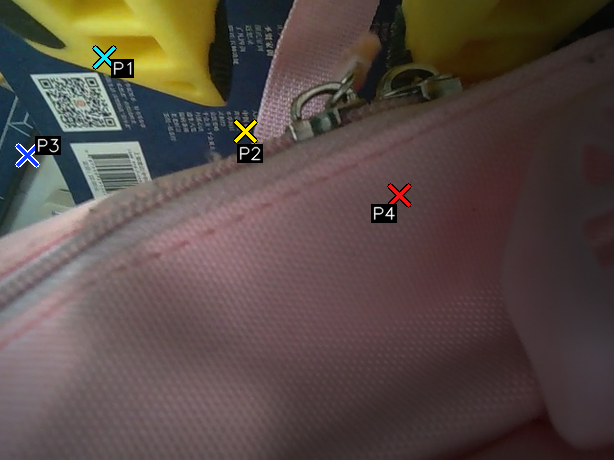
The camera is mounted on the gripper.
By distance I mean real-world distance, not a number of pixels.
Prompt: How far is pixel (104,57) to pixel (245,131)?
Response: 9.4 centimeters

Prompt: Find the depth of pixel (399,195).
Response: 5.8 centimeters

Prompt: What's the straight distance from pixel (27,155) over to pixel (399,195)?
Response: 19.9 centimeters

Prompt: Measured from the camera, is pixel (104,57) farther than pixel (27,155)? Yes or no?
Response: No

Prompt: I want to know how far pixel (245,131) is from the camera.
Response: 16.0 centimeters

